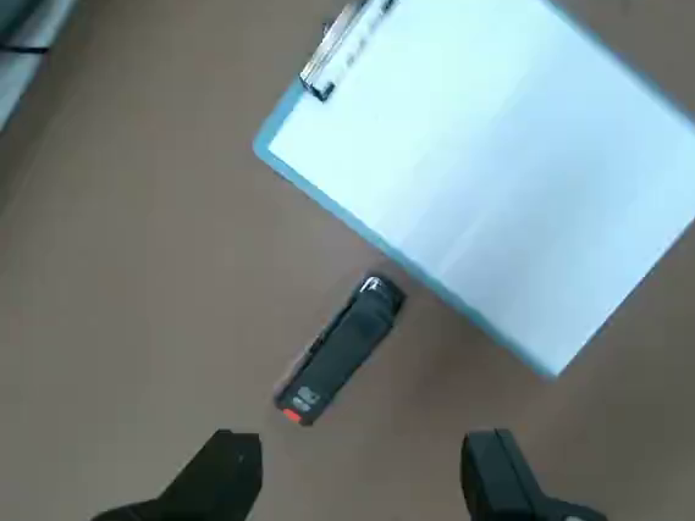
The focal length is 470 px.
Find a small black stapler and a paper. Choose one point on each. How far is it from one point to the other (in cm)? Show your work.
Small black stapler: pixel (342, 352), depth ≈ 32.2 cm
Paper: pixel (500, 165), depth ≈ 36.3 cm
Difference across the image ≈ 18.1 cm
Depth difference = 36.3 - 32.2 = 4.1 cm
Distance = sqrt(difference across the image^2 + depth difference^2) = sqrt(18.1^2 + 4.1^2) = 18.6 cm
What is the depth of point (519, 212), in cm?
36.8
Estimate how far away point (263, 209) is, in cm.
37.6
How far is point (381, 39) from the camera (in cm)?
35.0
